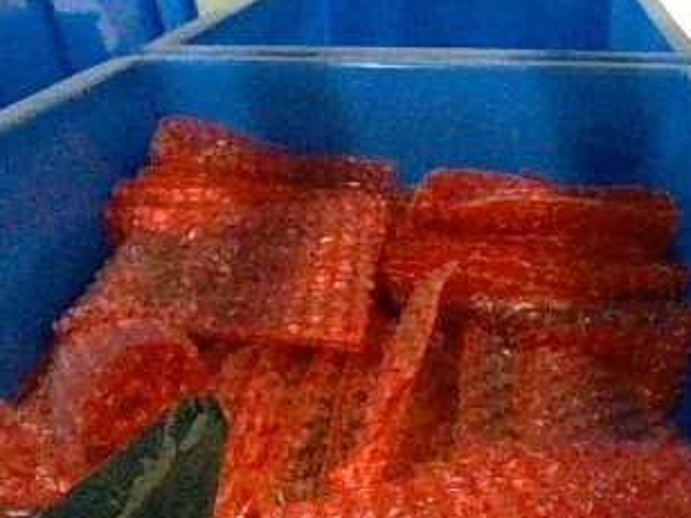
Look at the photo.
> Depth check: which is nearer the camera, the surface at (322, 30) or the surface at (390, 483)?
the surface at (390, 483)
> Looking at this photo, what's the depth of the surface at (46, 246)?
46.0 centimeters
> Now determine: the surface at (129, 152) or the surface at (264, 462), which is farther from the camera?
the surface at (129, 152)
